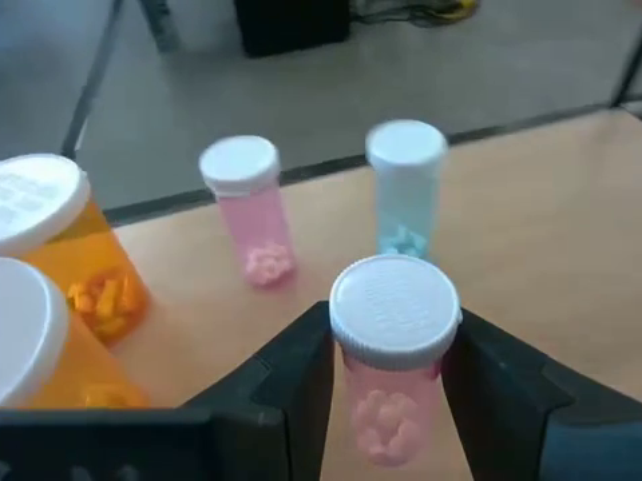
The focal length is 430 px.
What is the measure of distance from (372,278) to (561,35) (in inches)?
108.10

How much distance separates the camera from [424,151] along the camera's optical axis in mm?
147

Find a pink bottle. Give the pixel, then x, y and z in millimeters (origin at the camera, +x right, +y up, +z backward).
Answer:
[387,354], at (13, -22, -81)

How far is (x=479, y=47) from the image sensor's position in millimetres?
2232

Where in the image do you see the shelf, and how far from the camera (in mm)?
(585, 226), 198 mm

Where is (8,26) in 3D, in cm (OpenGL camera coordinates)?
(-213.0, 146.7, -308.7)

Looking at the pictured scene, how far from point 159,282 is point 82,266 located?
4.3cm

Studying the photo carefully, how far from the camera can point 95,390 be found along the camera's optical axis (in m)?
0.128

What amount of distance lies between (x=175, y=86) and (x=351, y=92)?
36.01 inches

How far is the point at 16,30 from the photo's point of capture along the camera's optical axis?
3.037 metres

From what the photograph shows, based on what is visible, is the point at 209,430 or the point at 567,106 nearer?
the point at 209,430

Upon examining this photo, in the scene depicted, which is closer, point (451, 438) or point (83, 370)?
point (83, 370)

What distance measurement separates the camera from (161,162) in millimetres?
1828

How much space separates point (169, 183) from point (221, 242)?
5.305ft

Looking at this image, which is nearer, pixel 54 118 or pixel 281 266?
pixel 281 266

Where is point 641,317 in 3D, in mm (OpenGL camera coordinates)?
(129, -31, -165)

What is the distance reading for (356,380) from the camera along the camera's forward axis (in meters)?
0.095

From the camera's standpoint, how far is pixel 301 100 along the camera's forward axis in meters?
2.032

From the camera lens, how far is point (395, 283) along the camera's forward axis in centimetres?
9.1
